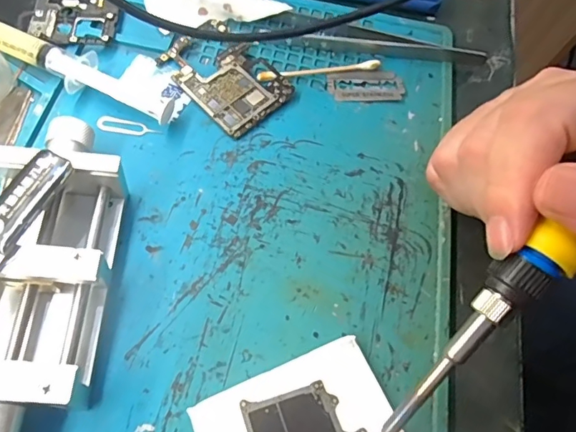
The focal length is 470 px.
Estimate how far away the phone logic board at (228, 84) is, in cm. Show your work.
Edge pixels: (177, 37), (264, 119)
True span ≈ 6.5 cm
Apparent span = sqrt((264 - 177)^2 + (119 - 37)^2) = 120 px
Distance = focal length * true span / apparent span = 470 * 6.5 / 120 = 25.5 cm
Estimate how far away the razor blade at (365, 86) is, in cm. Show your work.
Edge pixels: (327, 88), (404, 85)
True span ≈ 4.3 cm
Apparent span = sqrt((404 - 327)^2 + (88 - 85)^2) = 77 px
Distance = focal length * true span / apparent span = 470 * 4.3 / 77 = 26.2 cm
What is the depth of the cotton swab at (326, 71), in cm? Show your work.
Edge pixels: (257, 77), (380, 63)
True span ≈ 6.9 cm
Apparent span = sqrt((380 - 257)^2 + (77 - 63)^2) = 124 px
Distance = focal length * true span / apparent span = 470 * 6.9 / 124 = 26.2 cm
